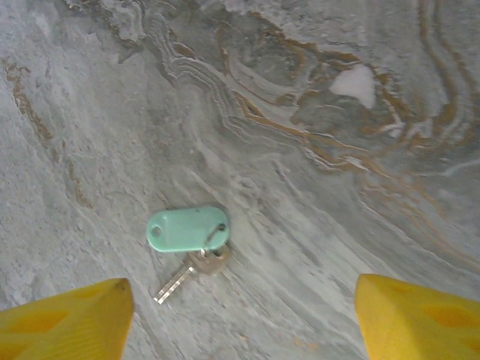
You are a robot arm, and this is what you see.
Input: The key at pixel 196,265: move left or right to align with the gripper?
Output: right
Input: Would driving the gripper straight ahead miss the mint-green oval tag at pixel 187,228 by a margin greater than 0.84 in? Answer yes or no.
Output: yes
